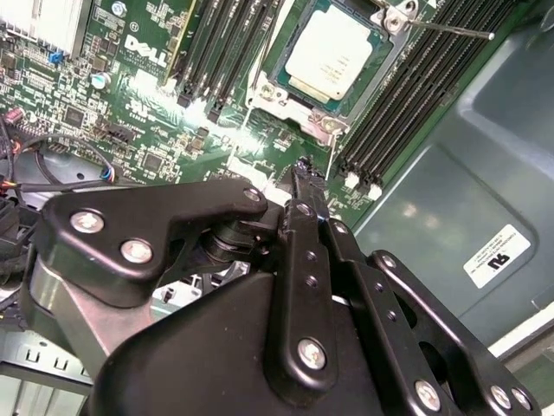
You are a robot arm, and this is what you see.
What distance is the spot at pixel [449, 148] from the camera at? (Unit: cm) About 21.7 centimetres.
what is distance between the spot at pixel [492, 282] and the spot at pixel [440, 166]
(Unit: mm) About 90 millimetres.
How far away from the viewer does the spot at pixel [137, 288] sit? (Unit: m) About 0.066 metres.
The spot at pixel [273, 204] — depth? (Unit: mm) About 131 millimetres.
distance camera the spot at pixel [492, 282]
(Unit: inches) About 6.0 inches.
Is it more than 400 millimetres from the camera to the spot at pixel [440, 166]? No.
